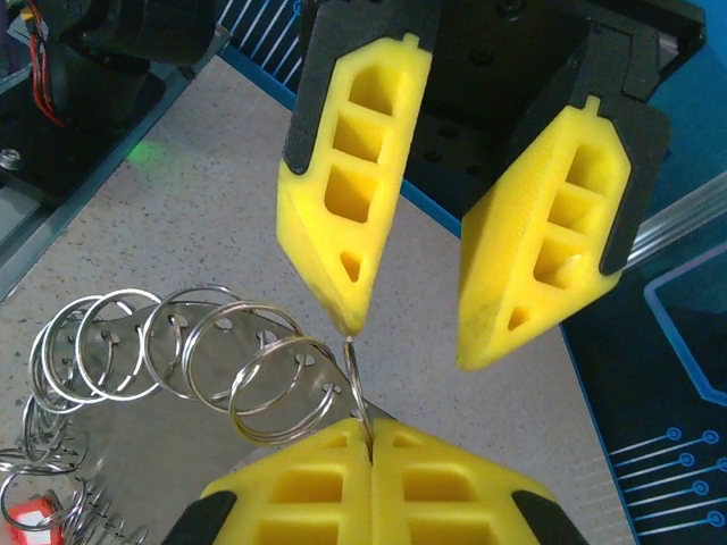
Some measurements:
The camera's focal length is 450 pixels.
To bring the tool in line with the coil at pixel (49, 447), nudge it left.
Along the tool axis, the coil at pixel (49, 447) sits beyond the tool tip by 3.5 in.
